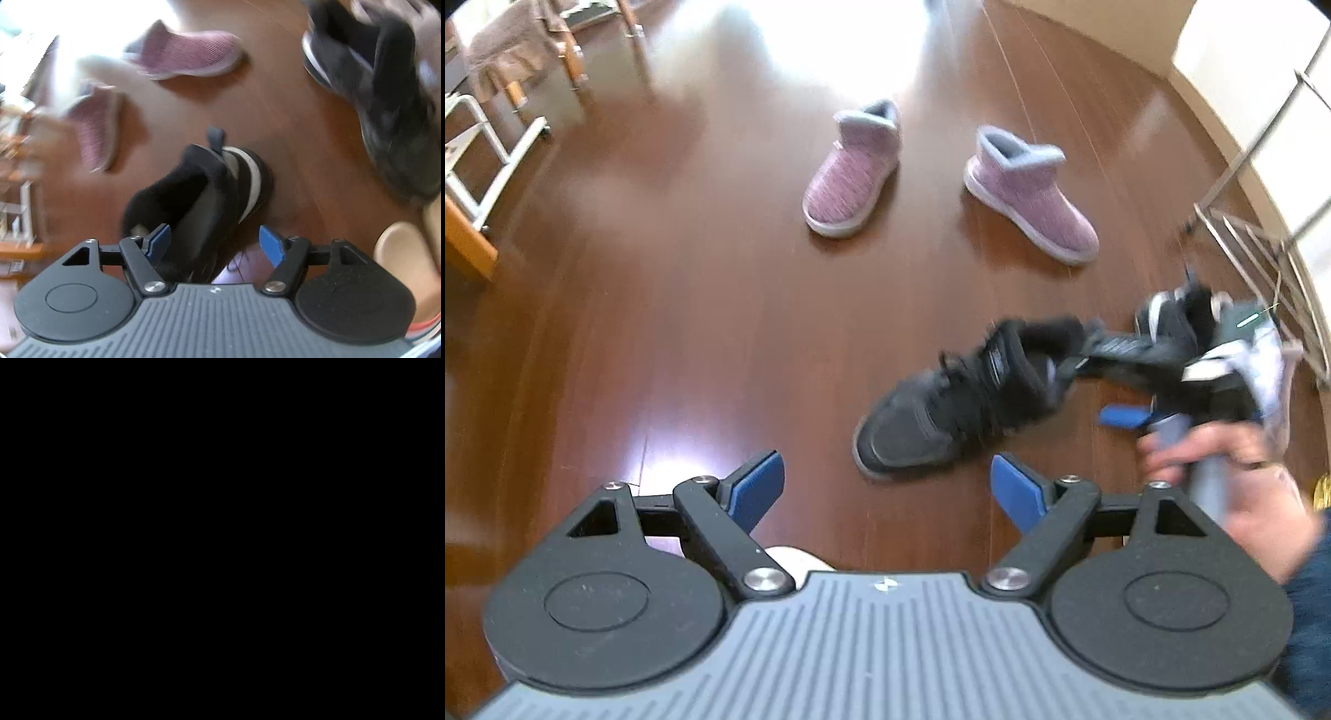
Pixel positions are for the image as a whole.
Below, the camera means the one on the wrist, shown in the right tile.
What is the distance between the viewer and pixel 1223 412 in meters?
0.22

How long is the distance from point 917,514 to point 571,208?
0.80 meters

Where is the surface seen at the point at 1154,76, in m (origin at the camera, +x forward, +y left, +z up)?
(1.001, -0.952, 1.036)

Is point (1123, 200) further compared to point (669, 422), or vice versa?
point (1123, 200)

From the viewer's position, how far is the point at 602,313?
501 millimetres

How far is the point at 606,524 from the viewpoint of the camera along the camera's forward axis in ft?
0.25

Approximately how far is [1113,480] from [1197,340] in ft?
0.74

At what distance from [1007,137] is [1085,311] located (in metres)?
0.28

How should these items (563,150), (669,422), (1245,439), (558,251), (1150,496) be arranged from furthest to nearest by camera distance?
(563,150) > (558,251) > (669,422) > (1245,439) > (1150,496)

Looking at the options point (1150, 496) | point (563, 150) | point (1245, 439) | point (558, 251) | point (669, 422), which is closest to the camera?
point (1150, 496)

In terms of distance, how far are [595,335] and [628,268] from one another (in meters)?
0.12

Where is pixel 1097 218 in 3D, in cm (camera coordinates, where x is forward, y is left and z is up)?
(63.9, -36.3, 25.5)

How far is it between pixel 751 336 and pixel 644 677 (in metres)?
0.50

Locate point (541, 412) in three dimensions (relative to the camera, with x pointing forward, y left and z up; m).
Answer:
(0.438, 0.504, -0.071)

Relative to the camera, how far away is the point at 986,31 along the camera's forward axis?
3.058 ft

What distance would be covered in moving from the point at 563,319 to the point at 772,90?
0.61 metres

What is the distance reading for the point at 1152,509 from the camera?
7.5 centimetres

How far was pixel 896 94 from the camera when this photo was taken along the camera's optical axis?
729mm

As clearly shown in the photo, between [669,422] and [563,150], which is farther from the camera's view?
[563,150]

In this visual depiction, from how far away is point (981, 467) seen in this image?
0.47 metres

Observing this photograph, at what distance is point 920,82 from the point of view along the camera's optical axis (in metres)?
0.76

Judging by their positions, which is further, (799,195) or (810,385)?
(799,195)

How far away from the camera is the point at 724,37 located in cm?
83.4
